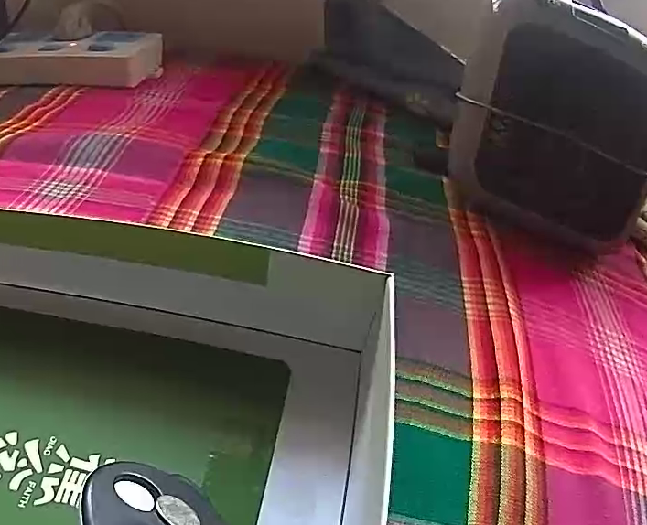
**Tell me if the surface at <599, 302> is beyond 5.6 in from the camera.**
yes

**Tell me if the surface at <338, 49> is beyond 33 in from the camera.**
no

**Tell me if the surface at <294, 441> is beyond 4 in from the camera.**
yes

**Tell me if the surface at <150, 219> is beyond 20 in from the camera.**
no

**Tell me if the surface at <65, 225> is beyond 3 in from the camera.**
yes

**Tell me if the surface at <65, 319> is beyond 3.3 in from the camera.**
yes

